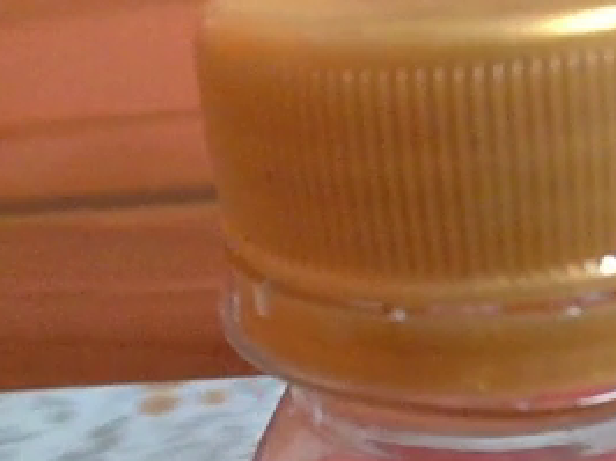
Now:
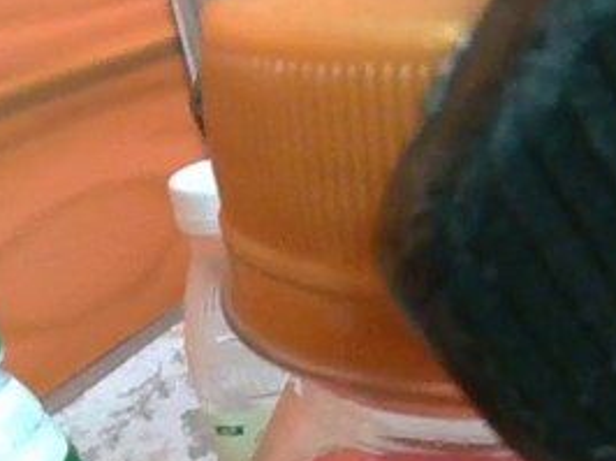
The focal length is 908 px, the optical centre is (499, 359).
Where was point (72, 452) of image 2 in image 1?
out of view
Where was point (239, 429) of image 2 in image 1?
out of view
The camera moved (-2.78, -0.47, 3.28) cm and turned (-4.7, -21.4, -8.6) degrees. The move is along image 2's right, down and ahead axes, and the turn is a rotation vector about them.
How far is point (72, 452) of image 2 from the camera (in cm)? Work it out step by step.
Same point in image 1: out of view, so can't triangulate
Depth ~ 27.6 cm
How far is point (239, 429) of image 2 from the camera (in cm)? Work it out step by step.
Same point in image 1: out of view, so can't triangulate
Depth ~ 34.3 cm
